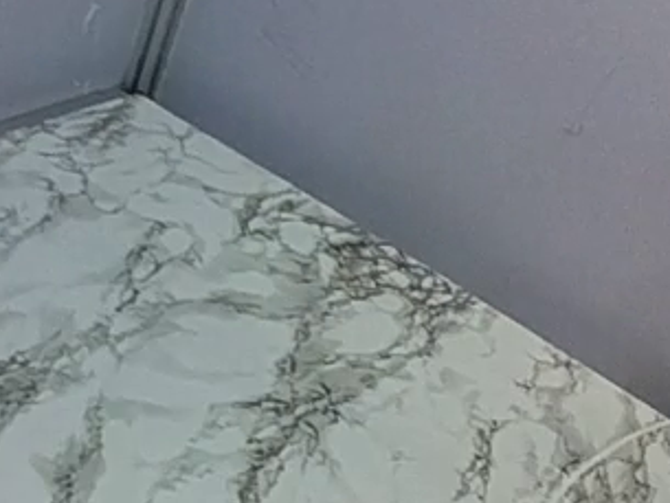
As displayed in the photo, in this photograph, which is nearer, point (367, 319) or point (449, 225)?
point (367, 319)

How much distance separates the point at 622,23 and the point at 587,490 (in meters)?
0.401

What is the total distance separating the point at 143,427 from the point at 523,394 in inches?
12.90

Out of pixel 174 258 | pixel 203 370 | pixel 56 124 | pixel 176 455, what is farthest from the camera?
pixel 56 124

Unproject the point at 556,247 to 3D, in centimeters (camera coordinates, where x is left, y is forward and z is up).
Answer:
(-21.9, 71.3, 0.4)

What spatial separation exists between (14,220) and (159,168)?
0.174 metres

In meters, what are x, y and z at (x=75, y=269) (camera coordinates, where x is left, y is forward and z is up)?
(0.188, 0.517, -0.013)

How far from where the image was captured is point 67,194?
585 mm

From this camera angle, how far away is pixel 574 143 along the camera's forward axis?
0.672 m

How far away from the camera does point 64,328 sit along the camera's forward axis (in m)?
0.464

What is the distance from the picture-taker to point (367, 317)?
1.992 feet

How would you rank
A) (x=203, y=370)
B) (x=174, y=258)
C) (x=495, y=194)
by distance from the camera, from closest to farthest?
(x=203, y=370) → (x=174, y=258) → (x=495, y=194)

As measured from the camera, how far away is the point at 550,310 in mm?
737

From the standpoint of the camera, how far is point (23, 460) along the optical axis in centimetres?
37.0

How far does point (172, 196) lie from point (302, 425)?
26.1 cm

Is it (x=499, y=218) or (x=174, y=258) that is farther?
(x=499, y=218)

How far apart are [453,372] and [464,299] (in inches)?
4.55

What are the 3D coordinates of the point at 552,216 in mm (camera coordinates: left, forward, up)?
(-212, 704, 34)

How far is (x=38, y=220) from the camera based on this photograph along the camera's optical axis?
1.775ft

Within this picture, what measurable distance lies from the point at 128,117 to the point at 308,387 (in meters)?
0.373

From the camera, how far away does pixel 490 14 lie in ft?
2.174

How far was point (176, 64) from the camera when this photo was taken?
0.821 meters

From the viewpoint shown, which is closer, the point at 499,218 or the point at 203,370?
the point at 203,370
